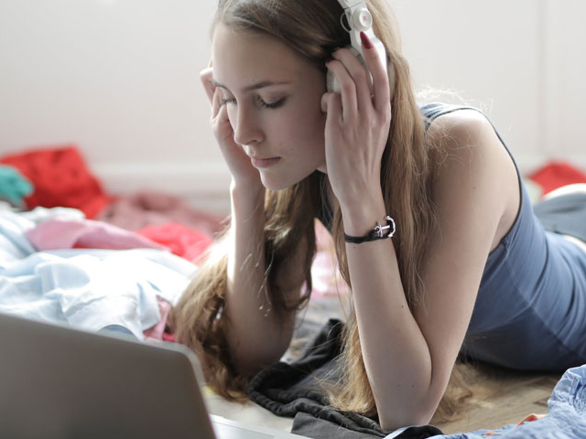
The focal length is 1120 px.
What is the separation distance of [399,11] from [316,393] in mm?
1747

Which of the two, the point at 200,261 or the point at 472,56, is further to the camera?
the point at 472,56

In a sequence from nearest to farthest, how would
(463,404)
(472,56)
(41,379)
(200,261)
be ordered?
(41,379) → (463,404) → (200,261) → (472,56)

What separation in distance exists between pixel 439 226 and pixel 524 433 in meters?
0.38

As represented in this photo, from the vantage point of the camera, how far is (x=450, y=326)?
5.04ft

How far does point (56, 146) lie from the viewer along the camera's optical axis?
10.8 ft

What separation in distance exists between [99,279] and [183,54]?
1423mm

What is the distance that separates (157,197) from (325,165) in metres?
1.58

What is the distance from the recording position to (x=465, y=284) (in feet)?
5.06

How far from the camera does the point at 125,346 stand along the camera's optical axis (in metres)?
1.02

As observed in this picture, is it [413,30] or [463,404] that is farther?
[413,30]

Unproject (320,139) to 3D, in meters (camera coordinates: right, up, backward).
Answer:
(0.04, 0.11, -1.50)

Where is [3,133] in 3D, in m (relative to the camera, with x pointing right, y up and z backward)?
(-0.85, 0.25, -3.30)

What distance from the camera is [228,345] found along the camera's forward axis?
1.87 meters

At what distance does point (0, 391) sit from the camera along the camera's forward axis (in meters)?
1.15

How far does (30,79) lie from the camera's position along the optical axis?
326 cm

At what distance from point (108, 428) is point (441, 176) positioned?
2.20 feet

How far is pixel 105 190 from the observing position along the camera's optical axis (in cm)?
329

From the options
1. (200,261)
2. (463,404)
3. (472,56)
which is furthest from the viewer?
(472,56)

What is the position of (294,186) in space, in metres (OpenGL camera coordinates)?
(0.00, 0.05, -1.78)

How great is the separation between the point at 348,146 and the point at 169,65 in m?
1.87

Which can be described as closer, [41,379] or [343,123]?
[41,379]

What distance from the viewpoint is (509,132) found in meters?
3.23
